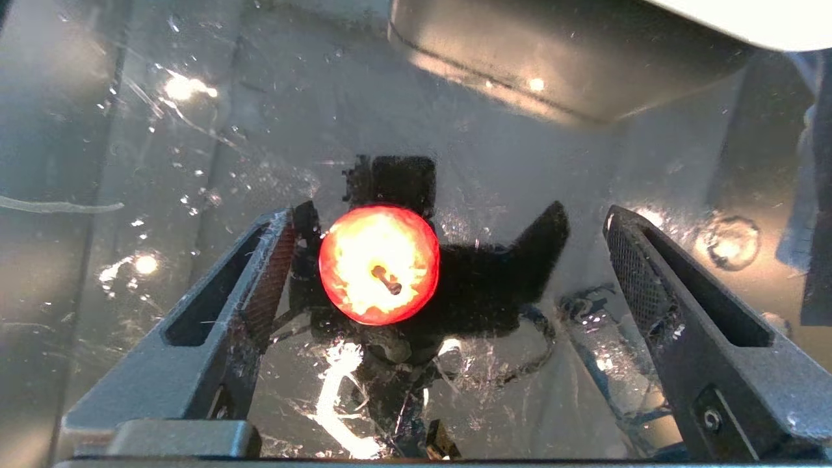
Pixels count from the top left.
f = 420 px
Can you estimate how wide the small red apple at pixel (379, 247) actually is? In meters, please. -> 0.032 m
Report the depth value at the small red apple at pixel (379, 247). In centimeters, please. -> 11.1 cm
